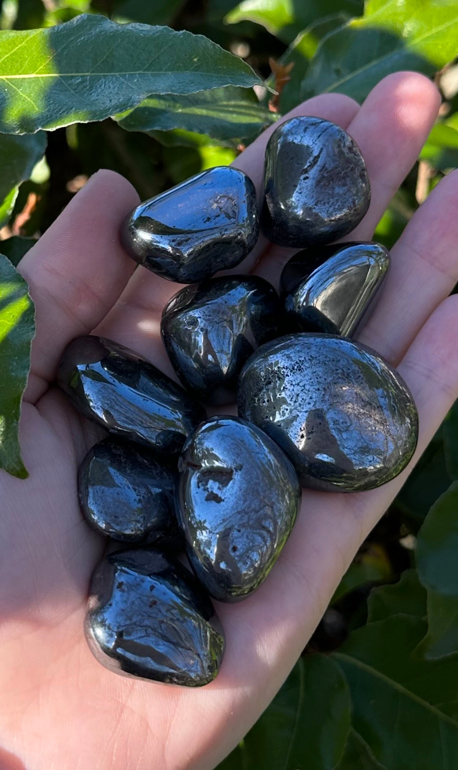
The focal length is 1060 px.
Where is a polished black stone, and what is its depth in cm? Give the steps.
Position in the image: (235, 504)
Edge pixels: (234, 418), (235, 600)
Size in pixels = √((235 - 234)² + (600 - 418)²) = 182 px
True size ≈ 3.2 cm
Distance = focal length × true size / size in pixels = 1060 × 3.2 / 182 = 18.6 cm
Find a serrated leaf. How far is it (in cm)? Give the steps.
Position in the image: (202, 115)
Edge pixels: (115, 116), (274, 116)
Size in pixels = 274 - 115 = 159 px
True size ≈ 3.3 cm
Distance = focal length × true size / size in pixels = 1060 × 3.3 / 159 = 22.0 cm
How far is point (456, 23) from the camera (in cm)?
22.6
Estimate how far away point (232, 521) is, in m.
0.183
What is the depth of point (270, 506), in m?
0.184
